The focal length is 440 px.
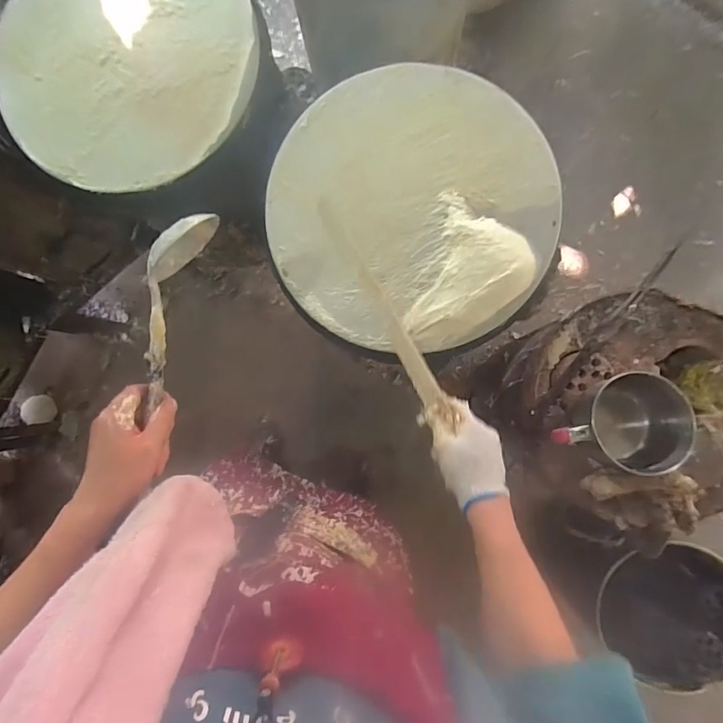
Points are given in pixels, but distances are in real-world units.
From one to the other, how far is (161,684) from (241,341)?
121.4cm

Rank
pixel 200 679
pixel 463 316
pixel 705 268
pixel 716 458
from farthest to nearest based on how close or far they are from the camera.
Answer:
pixel 705 268, pixel 716 458, pixel 463 316, pixel 200 679

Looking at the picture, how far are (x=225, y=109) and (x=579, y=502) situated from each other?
2.564 ft

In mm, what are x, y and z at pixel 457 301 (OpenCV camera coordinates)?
(123, -77, 576)

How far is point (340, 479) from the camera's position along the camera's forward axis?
4.238ft

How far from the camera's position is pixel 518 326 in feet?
4.395

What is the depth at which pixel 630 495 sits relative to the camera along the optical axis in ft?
2.120

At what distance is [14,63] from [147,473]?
64.2 cm

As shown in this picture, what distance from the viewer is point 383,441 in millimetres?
1310

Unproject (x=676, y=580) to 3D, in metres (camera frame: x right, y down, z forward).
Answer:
(0.618, 0.432, 0.875)

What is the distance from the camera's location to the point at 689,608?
2.855ft

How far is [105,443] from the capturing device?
38.5cm

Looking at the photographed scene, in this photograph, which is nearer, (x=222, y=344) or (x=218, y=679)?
(x=218, y=679)

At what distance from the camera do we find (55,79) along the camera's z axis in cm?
62.2

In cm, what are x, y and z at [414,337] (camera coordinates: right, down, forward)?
(6.8, -3.0, 57.7)

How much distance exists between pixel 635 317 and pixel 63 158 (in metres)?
0.891

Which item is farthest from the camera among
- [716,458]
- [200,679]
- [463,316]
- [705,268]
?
[705,268]

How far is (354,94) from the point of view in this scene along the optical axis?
59.9 cm

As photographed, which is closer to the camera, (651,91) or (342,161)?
(342,161)

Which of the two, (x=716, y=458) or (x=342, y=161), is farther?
(x=716, y=458)

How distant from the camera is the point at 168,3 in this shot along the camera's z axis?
644mm

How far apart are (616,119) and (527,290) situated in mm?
1174

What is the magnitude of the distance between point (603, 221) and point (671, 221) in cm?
23.1
